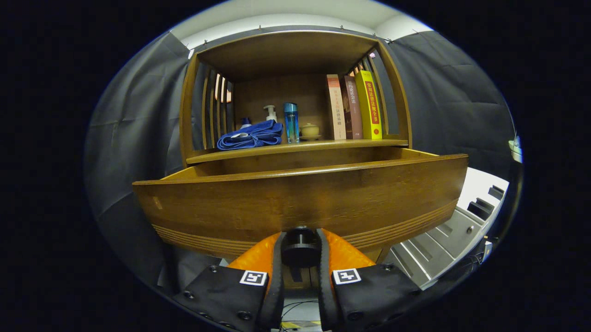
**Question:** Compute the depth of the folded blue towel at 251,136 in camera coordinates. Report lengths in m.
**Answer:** 0.385 meters

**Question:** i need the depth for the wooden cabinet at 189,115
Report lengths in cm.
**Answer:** 29.0 centimeters

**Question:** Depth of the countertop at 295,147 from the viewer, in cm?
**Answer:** 29.3 centimeters

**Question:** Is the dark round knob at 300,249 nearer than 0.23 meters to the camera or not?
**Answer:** Yes

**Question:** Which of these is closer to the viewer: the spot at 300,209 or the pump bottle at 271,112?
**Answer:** The spot at 300,209

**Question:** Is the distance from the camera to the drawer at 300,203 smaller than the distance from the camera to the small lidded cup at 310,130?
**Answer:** Yes

